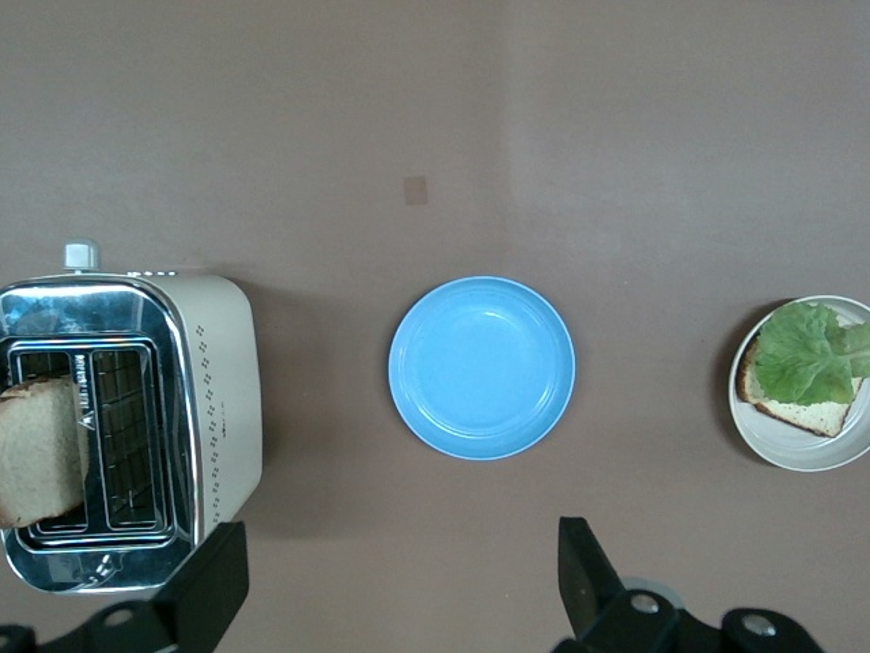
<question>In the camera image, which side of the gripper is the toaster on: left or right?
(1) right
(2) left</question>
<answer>2</answer>
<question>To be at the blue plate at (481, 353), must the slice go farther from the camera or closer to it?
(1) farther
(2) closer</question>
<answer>1</answer>
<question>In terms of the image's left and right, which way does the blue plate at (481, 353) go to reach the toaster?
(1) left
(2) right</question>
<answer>1</answer>
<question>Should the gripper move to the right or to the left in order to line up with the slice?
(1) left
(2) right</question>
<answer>1</answer>
